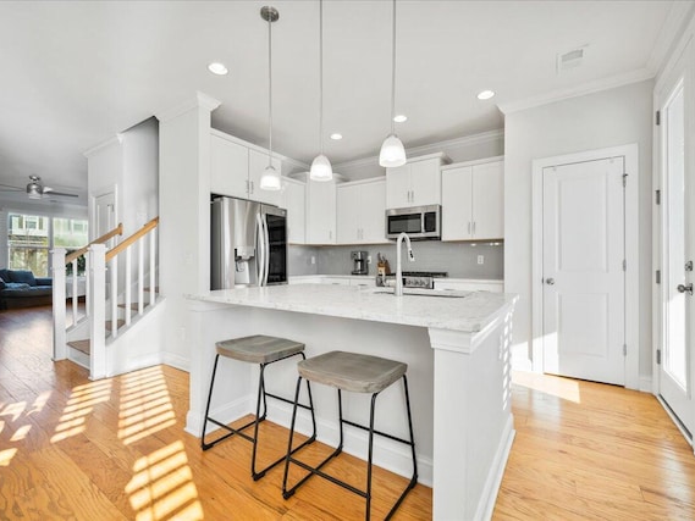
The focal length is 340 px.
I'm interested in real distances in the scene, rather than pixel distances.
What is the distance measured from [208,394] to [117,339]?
1.76 metres

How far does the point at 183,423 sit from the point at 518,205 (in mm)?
3356

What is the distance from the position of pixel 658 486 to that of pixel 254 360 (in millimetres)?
2048

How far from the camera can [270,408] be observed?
2.25 metres

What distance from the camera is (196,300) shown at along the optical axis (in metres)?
2.06

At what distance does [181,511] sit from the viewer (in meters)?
1.44

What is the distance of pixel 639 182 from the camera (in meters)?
2.78

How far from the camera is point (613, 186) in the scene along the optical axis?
2873 millimetres

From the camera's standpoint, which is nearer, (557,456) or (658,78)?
(557,456)

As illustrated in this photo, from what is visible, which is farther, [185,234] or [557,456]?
[185,234]

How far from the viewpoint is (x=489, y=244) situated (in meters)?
4.14

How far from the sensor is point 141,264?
3449mm

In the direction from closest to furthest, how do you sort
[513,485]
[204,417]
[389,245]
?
1. [513,485]
2. [204,417]
3. [389,245]

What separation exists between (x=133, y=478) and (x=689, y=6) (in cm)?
397

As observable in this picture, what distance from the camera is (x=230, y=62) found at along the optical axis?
8.91 ft

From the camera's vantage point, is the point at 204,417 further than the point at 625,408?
No

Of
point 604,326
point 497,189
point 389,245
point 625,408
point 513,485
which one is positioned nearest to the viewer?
point 513,485

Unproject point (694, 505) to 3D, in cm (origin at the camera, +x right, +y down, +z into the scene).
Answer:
(152, 108, 148)

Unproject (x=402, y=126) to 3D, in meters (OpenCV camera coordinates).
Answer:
(0.64, -1.56, 3.94)

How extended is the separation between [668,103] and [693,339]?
171 centimetres

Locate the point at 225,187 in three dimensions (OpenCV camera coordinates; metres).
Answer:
(-1.25, -0.76, 3.53)

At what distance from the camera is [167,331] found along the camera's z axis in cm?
357

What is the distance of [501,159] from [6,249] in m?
11.0
